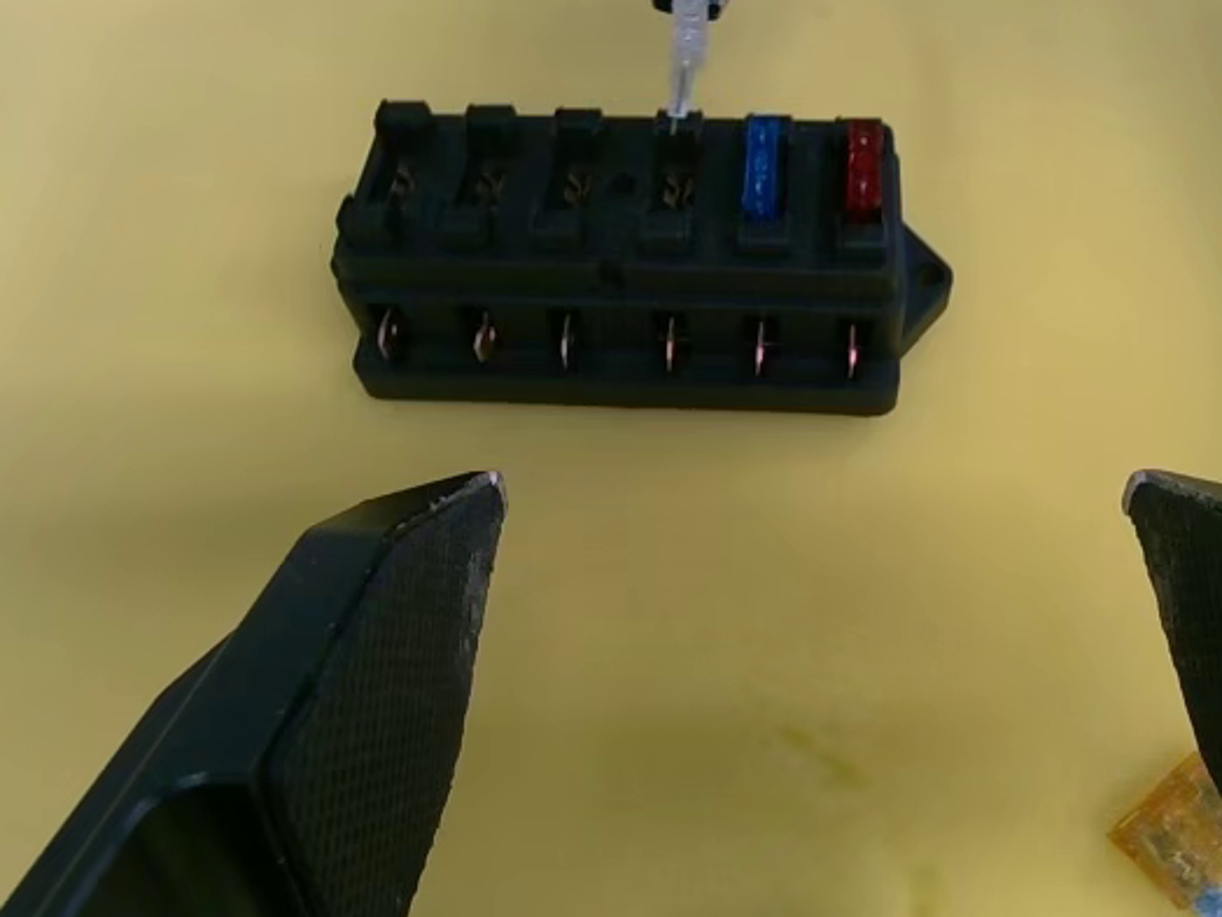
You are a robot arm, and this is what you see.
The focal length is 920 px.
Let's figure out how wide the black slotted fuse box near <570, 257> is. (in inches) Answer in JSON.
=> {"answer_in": 1.9}
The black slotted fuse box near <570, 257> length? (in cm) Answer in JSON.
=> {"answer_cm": 10.3}
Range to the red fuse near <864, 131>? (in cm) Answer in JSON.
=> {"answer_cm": 14.7}
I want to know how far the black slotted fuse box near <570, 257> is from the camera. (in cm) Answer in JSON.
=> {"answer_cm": 14.2}
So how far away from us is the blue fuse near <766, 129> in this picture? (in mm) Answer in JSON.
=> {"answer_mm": 148}
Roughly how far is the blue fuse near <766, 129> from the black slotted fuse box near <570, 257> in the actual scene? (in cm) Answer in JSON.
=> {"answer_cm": 3.8}
